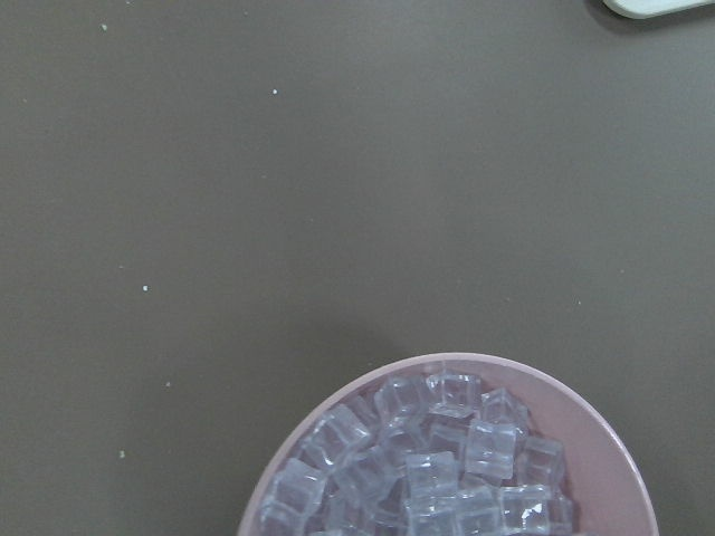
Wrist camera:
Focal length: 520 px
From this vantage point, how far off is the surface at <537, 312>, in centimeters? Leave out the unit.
35.5
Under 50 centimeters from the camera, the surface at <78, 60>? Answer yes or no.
yes
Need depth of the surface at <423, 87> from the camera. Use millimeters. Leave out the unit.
366
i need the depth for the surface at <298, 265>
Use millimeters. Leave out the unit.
334
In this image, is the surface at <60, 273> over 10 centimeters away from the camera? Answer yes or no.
yes
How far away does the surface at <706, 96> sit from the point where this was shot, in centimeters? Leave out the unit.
40.2
